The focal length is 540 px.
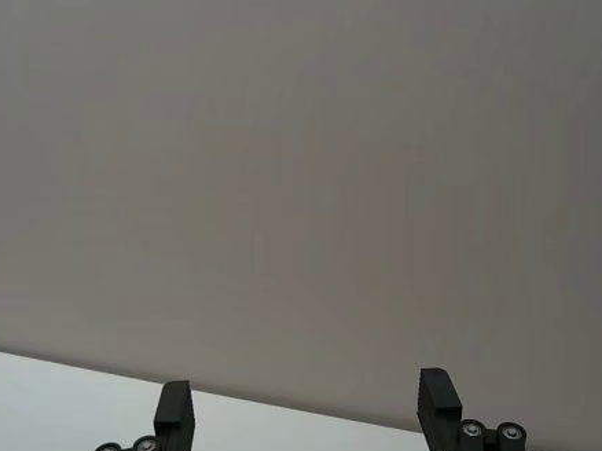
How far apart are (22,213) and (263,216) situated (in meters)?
0.23

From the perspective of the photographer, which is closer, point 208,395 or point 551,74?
point 551,74

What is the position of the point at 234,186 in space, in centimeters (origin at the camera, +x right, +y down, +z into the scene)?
(-5.3, -3.1, 43.2)

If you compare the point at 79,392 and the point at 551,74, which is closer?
the point at 551,74

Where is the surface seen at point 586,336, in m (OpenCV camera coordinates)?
(0.217, 0.084, 0.407)

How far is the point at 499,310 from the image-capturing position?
1.365ft

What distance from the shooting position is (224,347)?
485 millimetres

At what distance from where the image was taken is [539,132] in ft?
1.16

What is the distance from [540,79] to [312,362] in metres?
0.28

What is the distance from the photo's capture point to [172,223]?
459mm

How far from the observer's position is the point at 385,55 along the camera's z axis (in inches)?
14.10

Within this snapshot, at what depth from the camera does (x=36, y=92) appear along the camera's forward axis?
17.27 inches

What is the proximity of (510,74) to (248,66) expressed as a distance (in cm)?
17.5

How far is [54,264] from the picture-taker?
0.50 meters

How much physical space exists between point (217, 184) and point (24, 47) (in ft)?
0.60

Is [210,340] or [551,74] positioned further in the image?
[210,340]

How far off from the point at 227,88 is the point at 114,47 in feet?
0.30

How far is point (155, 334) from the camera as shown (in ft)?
1.64

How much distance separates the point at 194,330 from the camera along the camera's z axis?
0.49 m

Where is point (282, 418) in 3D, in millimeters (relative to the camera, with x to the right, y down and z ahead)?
(-16, 164, 449)

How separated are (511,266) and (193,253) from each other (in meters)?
0.26
